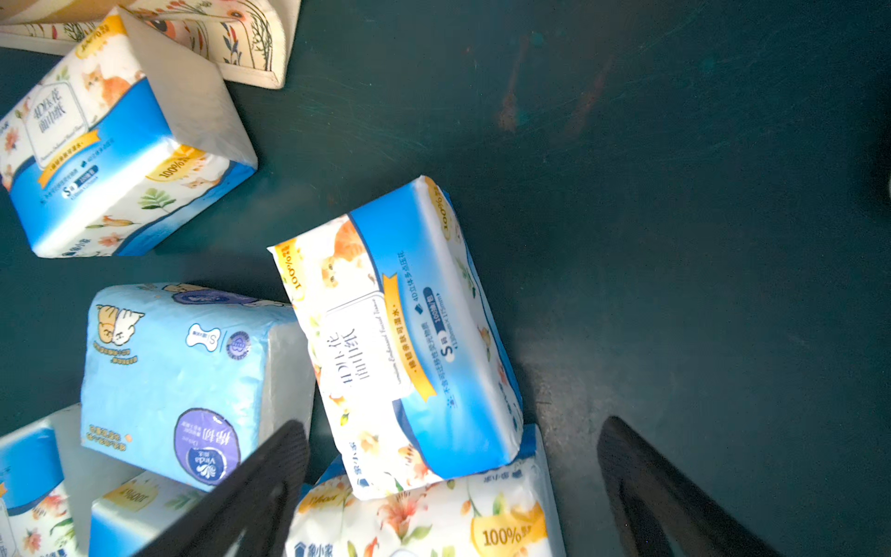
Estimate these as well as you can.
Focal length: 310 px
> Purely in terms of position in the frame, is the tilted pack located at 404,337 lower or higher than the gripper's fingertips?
In the frame, the tilted pack located at 404,337 appears higher than the gripper's fingertips.
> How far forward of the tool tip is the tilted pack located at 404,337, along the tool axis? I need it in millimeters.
50 mm more.
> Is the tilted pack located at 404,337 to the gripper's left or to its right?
Left!
